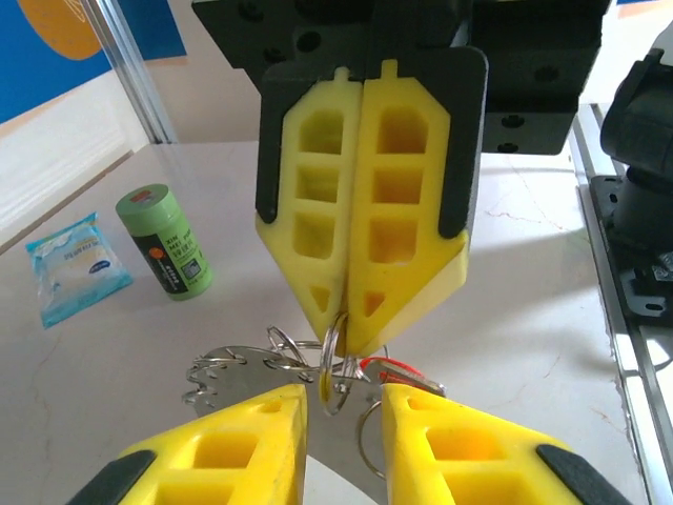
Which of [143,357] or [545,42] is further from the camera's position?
[143,357]

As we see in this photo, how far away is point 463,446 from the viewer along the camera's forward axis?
7.2 centimetres

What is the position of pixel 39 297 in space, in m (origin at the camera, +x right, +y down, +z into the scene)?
(-0.330, 0.050, 0.453)

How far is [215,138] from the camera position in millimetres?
823

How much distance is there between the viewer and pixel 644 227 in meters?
0.33

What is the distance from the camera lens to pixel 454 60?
0.08 meters

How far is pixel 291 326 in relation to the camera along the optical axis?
361 millimetres

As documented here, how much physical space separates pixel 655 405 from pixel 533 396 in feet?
0.23

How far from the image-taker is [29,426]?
32.7 centimetres

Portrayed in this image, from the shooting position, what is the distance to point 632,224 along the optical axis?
34.2 centimetres

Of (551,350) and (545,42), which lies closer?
(545,42)

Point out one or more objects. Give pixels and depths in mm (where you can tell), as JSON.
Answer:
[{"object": "red key", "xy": [405, 370]}, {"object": "small green cylinder", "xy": [165, 242], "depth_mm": 369}]

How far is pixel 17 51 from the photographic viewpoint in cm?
59.4

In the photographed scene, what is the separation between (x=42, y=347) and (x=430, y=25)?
1.496 ft

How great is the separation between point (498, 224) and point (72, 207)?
60.1 cm

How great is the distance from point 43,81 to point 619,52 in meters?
0.83

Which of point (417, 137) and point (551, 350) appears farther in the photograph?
point (551, 350)

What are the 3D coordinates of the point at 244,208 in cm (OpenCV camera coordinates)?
(-11.9, -5.5, 52.9)
